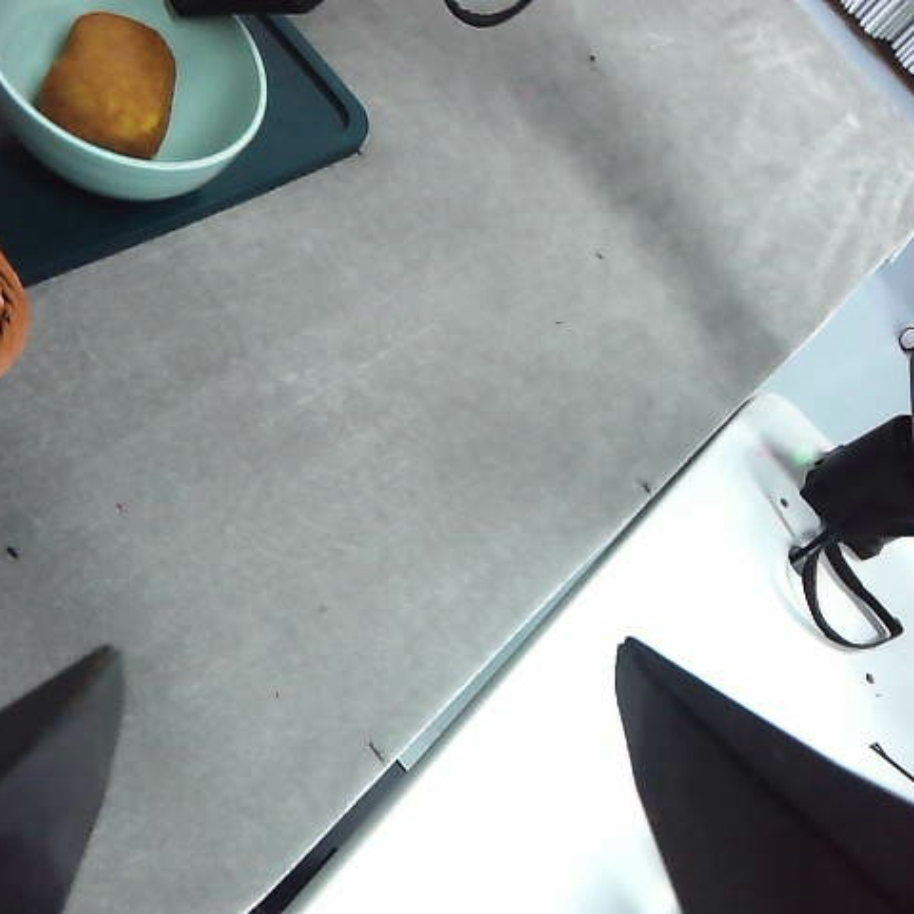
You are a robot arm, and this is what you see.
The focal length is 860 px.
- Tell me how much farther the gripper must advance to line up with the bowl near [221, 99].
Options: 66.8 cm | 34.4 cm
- 34.4 cm
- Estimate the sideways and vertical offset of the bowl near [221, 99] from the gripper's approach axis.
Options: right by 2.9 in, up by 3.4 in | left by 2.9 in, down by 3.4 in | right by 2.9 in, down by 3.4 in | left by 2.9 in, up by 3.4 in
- left by 2.9 in, up by 3.4 in
